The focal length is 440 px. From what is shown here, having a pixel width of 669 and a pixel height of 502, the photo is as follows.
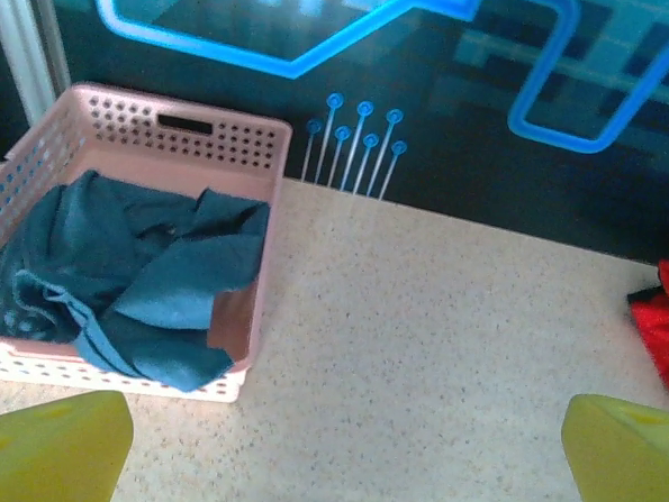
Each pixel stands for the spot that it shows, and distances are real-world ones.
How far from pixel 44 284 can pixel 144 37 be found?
1.047ft

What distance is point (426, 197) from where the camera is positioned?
59.9 cm

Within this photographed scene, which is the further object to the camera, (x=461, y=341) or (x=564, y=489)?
(x=461, y=341)

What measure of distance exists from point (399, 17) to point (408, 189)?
0.22 m

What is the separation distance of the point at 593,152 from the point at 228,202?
0.44 m

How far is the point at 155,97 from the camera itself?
528 millimetres

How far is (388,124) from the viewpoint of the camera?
20.92 inches

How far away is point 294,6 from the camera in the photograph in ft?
1.48

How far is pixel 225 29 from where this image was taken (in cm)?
47.3

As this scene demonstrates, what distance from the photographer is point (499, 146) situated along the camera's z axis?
1.762 ft

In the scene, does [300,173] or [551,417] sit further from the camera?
[300,173]

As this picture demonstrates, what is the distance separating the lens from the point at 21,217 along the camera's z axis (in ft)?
1.42

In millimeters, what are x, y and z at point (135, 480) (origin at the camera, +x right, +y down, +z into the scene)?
(-148, 170, 322)

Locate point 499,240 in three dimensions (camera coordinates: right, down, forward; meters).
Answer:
(0.230, -0.014, 0.605)

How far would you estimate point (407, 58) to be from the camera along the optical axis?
1.562 feet

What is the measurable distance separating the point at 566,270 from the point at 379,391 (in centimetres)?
34.6

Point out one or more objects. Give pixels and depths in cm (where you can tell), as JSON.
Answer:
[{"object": "slate-blue t-shirt", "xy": [126, 277]}, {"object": "pink basket", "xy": [260, 154], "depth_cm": 55.0}]

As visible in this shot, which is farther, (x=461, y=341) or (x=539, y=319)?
(x=539, y=319)
